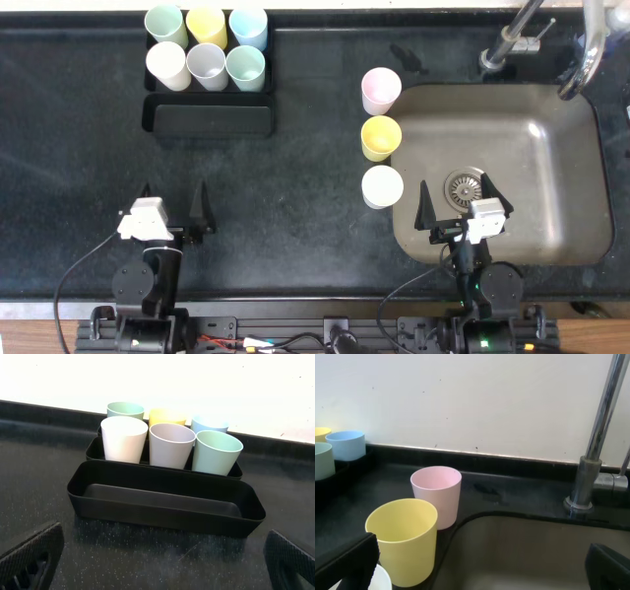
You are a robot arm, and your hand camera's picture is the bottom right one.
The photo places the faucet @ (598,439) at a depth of 350 millimetres.
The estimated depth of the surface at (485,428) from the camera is 491 millimetres.
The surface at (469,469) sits 525 millimetres from the camera.
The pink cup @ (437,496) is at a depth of 307 millimetres.
